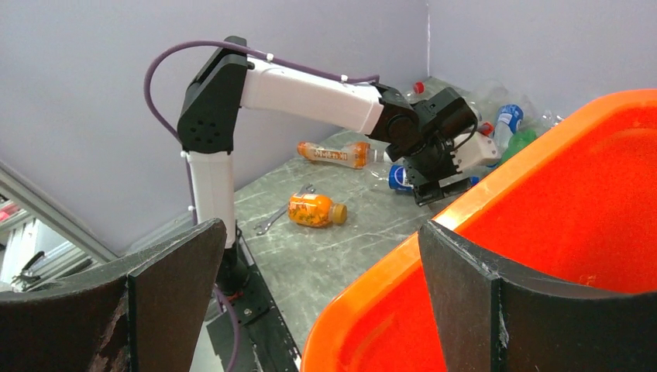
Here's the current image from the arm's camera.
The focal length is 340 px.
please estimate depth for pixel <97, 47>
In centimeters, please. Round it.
Approximately 60 cm.
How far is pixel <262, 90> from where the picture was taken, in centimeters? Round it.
Approximately 39 cm.
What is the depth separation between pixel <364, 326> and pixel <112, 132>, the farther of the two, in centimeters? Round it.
Approximately 51 cm.
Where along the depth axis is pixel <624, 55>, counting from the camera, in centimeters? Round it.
Approximately 57 cm.
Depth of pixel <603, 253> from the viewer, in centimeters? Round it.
Approximately 29 cm.
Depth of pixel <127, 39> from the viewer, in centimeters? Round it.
Approximately 61 cm.
